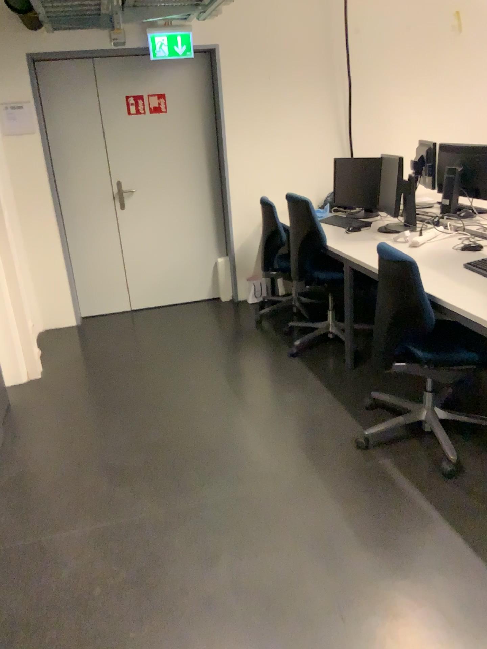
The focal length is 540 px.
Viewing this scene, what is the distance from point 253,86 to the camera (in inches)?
167

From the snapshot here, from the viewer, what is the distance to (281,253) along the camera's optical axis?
13.8 feet

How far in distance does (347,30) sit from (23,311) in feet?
10.7

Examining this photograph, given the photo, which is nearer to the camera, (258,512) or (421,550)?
(421,550)

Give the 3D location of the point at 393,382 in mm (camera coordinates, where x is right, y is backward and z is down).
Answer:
(862, -3107, 374)

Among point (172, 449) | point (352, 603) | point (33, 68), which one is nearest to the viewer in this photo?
point (352, 603)

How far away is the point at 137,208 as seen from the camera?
14.7ft

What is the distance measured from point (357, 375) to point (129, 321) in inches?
79.9

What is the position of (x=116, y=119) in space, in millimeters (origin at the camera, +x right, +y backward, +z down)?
(-980, -4234, -1545)

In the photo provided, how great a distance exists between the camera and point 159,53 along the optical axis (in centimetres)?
397

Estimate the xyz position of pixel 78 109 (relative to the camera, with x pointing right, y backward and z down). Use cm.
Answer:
(-125, -414, -159)

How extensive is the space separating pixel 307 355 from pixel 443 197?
1445mm

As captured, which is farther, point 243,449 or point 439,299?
point 243,449

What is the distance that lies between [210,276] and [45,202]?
1488 mm

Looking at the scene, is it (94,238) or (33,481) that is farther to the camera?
(94,238)

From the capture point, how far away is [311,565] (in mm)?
1904

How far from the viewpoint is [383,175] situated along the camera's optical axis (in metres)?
3.83

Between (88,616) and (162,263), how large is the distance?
3.26 m

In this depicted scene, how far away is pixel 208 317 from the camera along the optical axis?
443 cm

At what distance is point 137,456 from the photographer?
103 inches

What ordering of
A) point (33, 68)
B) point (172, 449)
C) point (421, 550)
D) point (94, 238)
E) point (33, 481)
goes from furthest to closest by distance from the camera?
point (94, 238)
point (33, 68)
point (172, 449)
point (33, 481)
point (421, 550)

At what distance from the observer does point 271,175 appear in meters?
4.48

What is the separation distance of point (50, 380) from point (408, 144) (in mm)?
3426
